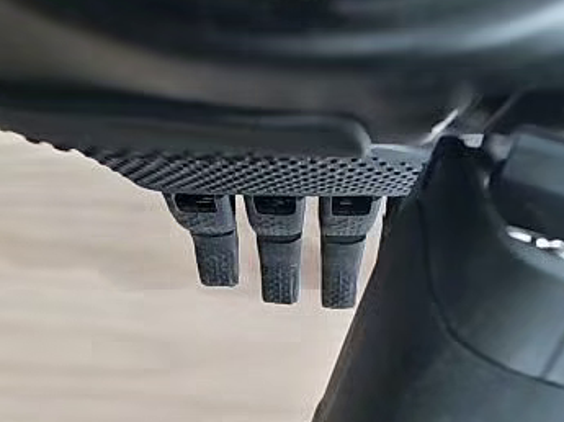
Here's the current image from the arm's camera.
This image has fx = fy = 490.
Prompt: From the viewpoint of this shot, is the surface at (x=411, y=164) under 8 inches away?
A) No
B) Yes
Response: B)

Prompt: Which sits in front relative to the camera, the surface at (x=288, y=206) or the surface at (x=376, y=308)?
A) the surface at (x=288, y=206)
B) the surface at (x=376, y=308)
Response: B)

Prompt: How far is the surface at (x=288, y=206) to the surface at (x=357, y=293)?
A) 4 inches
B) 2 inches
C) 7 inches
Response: B)

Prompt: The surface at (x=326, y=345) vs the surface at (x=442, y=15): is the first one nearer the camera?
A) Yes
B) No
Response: B)

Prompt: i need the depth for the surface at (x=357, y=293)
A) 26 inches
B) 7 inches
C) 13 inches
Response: B)

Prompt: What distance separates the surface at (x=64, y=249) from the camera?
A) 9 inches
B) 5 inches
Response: A)

